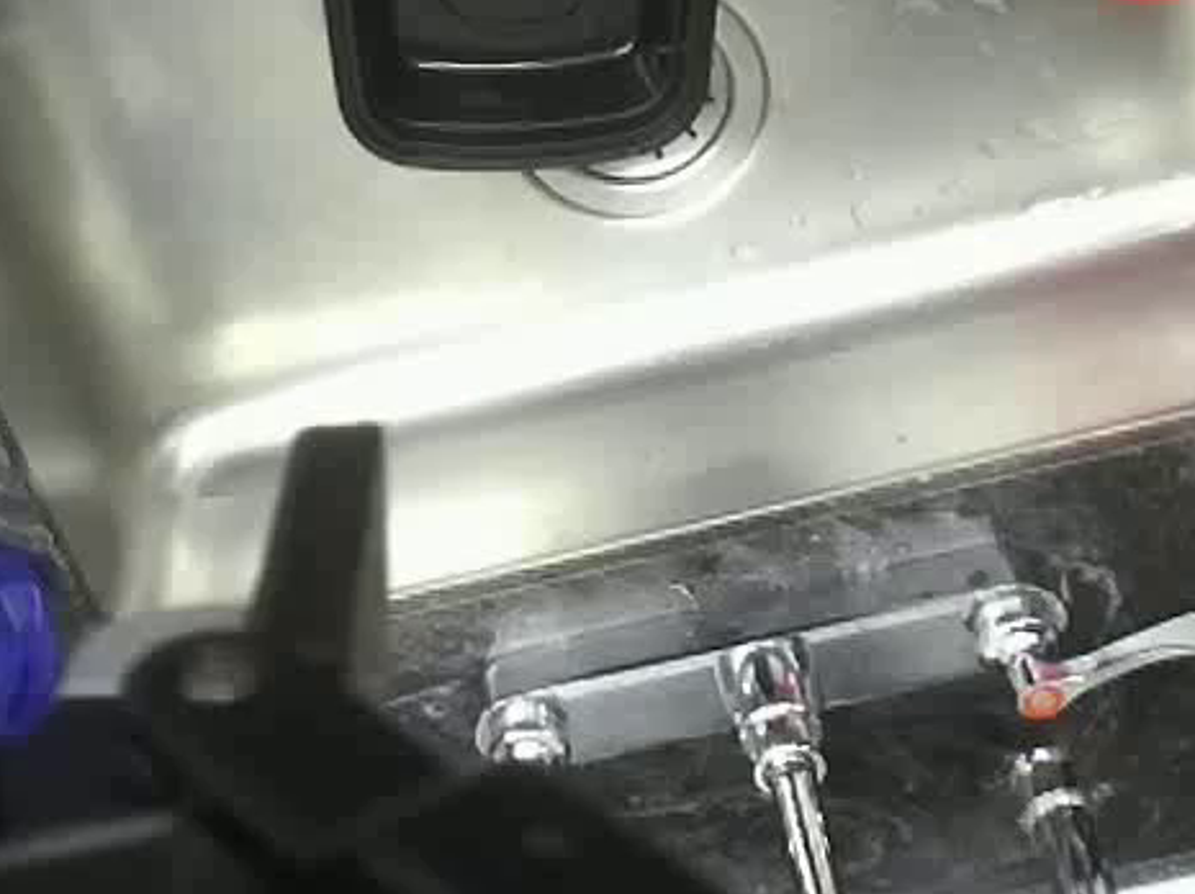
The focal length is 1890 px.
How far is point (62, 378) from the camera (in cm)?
82.3
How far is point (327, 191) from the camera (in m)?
0.83
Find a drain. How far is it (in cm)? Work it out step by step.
Pixel: (659, 181)
Edge pixels: (596, 211), (762, 65)
Apparent size = sqrt((762 - 596)^2 + (211 - 65)^2) = 221 px
Real size ≈ 9.8 cm
Depth = focal length * real size / apparent size = 1890 * 9.8 / 221 = 83.8 cm
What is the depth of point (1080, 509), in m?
0.81
